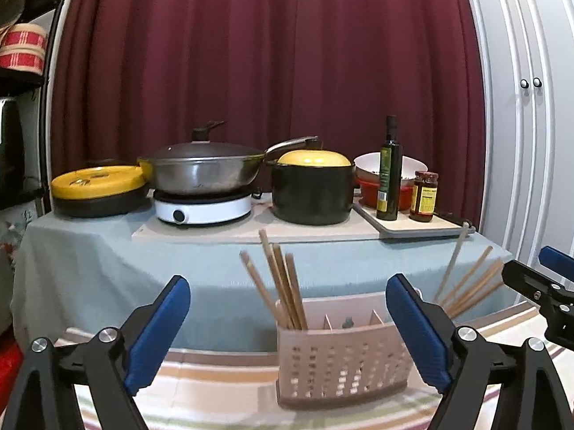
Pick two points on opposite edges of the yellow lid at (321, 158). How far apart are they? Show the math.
Physical size ≈ 16.8 cm
Edges: (280, 157), (347, 159)
Apparent size = √((347 - 280)² + (159 - 157)²) = 67 px
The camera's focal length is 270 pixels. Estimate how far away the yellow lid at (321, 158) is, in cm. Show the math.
Distance = focal length × physical size / apparent size = 270 × 16.8 / 67 = 67.7 cm
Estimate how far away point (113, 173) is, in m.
0.646
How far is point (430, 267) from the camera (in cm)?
52.5
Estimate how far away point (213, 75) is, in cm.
90.5
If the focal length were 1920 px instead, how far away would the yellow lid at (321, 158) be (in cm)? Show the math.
Distance = focal length × physical size / apparent size = 1920 × 16.8 / 67 = 481.4 cm
